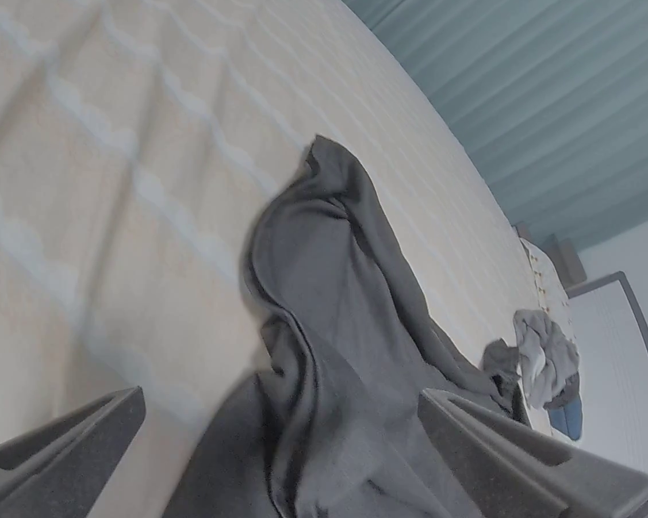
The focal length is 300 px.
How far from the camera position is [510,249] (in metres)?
0.98

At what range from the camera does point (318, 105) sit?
0.32m

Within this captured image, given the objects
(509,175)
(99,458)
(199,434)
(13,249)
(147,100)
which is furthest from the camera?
(509,175)

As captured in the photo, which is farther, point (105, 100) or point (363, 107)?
point (363, 107)

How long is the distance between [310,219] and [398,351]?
0.418 feet

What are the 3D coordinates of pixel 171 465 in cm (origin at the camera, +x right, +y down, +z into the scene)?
(-6.3, 9.2, 10.4)

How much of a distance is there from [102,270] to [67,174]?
53 millimetres

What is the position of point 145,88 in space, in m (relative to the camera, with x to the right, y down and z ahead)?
(-0.114, -0.113, 0.157)

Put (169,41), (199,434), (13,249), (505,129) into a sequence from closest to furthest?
(13,249), (199,434), (169,41), (505,129)

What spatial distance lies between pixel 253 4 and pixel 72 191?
1.323 feet

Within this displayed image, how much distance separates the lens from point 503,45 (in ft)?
3.48

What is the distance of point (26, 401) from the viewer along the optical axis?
7.1 cm

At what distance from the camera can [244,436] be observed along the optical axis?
0.420ft

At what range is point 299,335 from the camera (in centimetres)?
15.6

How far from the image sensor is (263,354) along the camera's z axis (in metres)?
0.16

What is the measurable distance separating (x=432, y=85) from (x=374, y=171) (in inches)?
49.67

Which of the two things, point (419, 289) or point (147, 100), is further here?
point (419, 289)

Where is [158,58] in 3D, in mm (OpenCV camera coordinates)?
(-118, -150, 172)

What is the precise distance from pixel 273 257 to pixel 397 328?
4.93 inches

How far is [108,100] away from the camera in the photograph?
5.34 inches

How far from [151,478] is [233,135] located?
21.5 cm

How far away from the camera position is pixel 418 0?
3.412ft
